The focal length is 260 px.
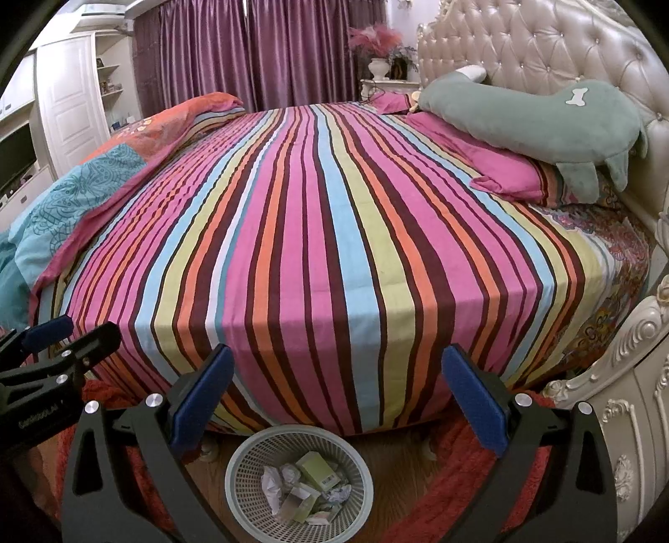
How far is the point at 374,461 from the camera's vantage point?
50.2 cm

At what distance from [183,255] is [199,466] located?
1.962 ft

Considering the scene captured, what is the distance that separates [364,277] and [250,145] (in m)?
0.636

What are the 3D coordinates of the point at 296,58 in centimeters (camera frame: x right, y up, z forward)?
(-44.0, 220.2, 191.6)

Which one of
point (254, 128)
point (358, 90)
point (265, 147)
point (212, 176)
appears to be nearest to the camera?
point (212, 176)

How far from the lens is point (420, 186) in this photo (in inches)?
16.37

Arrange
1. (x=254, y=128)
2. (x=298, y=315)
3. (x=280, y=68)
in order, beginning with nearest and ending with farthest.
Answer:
(x=298, y=315)
(x=254, y=128)
(x=280, y=68)

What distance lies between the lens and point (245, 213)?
15.17 inches

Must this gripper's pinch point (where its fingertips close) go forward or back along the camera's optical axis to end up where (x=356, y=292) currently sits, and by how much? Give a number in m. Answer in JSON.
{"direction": "forward", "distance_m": 0.136}

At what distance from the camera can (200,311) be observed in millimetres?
258

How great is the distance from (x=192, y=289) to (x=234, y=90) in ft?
9.086

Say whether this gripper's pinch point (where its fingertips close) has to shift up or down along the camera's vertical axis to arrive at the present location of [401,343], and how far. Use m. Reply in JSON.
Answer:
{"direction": "down", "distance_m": 0.037}

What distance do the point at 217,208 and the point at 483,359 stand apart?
1.600 feet

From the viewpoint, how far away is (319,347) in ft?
0.832

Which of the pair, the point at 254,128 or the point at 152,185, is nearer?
the point at 152,185

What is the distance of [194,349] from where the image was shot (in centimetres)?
25.3

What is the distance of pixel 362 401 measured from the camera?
0.328 m

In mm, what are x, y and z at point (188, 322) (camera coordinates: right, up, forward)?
(-170, -55, 250)

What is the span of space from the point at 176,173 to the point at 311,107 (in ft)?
3.265

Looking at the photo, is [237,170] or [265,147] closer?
[237,170]

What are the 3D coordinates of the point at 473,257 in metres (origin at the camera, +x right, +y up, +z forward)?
(0.165, 0.020, 0.284)

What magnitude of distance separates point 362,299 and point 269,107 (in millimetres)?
2787

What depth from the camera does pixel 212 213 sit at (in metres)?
0.397

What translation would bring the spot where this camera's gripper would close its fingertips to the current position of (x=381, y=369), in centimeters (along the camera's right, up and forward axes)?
(4.8, -7.7, 15.4)

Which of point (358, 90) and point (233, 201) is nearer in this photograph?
point (233, 201)

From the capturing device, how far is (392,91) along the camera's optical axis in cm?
116.3

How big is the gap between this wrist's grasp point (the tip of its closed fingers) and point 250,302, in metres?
0.164
